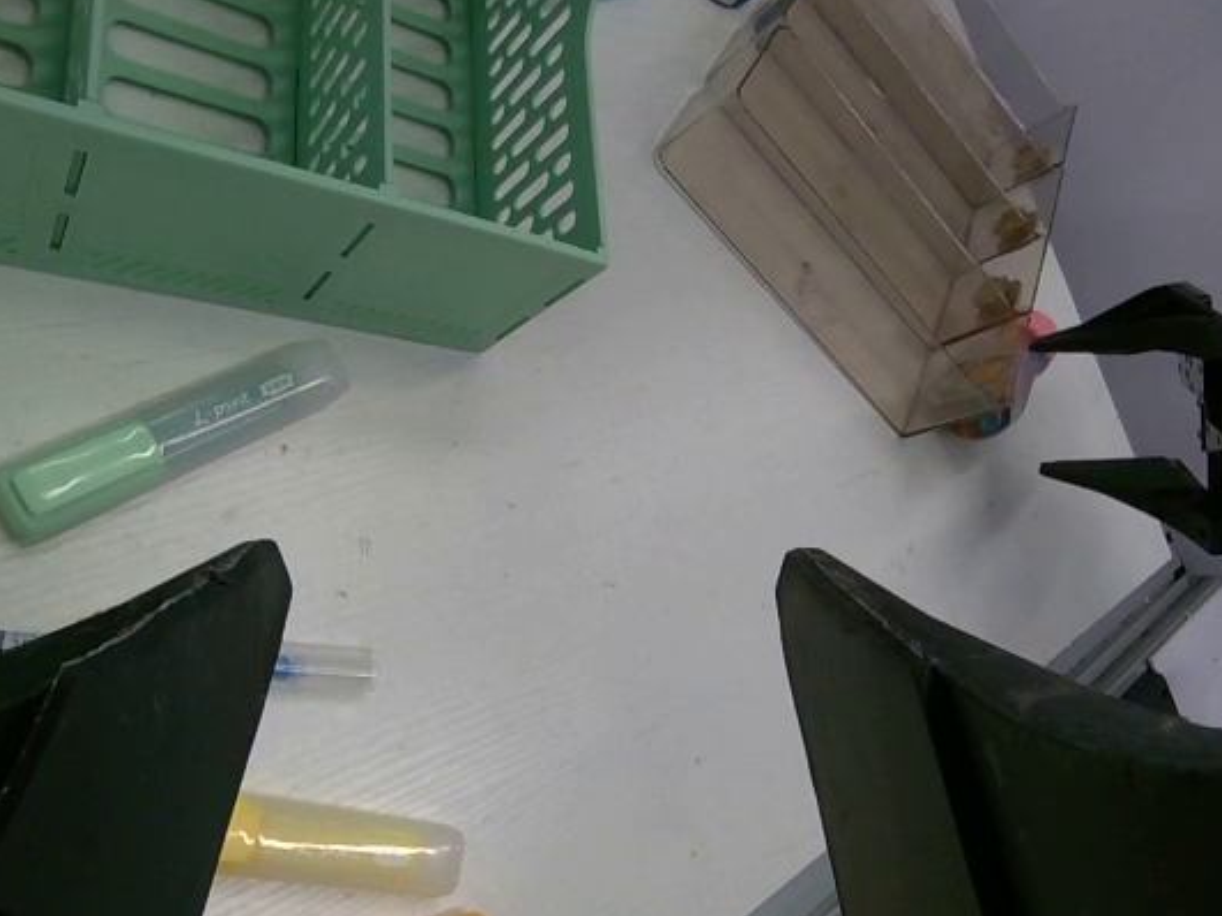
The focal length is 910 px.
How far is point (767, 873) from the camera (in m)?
0.399
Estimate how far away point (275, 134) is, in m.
0.346
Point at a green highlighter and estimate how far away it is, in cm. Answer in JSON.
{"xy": [113, 461], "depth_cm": 27.3}
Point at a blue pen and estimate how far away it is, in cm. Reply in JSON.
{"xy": [314, 663], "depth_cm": 30.5}
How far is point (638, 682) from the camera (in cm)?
38.5
